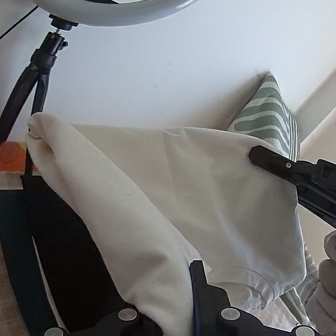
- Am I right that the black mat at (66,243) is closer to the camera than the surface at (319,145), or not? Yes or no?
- Yes
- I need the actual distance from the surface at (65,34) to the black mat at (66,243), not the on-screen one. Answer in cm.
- 27.5 centimetres
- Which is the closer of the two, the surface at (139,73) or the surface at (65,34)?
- The surface at (65,34)
